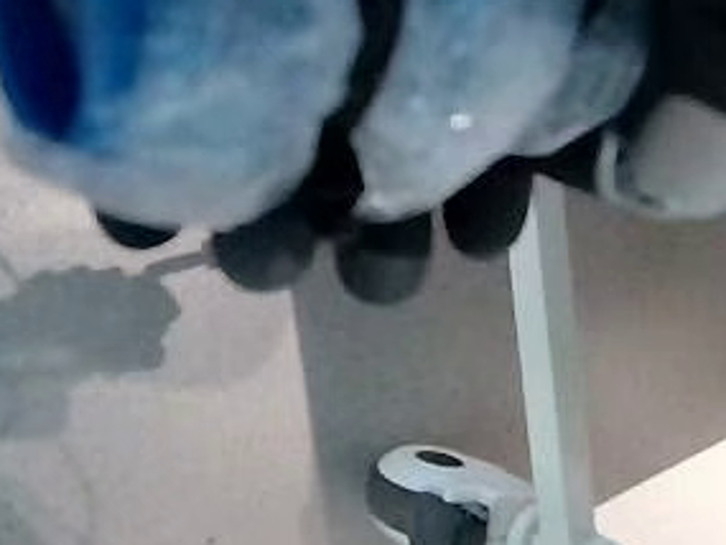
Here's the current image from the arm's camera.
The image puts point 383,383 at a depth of 0.713 m.
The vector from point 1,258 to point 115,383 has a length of 0.120 m.
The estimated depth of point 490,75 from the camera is 0.086 m.
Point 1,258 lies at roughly 0.540 m from the camera.
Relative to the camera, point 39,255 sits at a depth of 0.553 m.
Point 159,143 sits 0.075 m from the camera.
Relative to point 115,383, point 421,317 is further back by 0.141 m.
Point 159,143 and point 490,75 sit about 0.036 m from each other.
